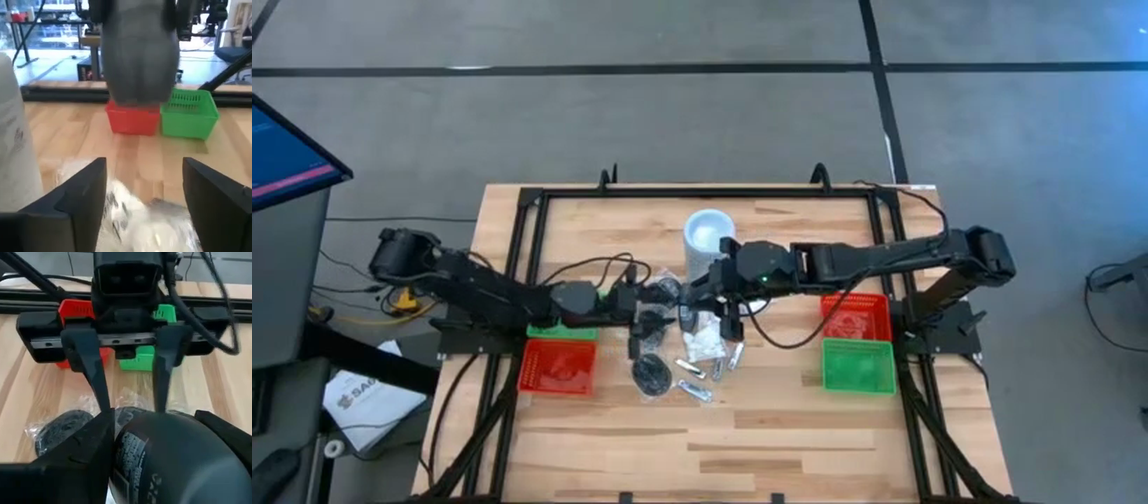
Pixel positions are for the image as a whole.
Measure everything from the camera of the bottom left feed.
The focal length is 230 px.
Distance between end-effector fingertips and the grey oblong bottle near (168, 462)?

Something like 4.5 centimetres.

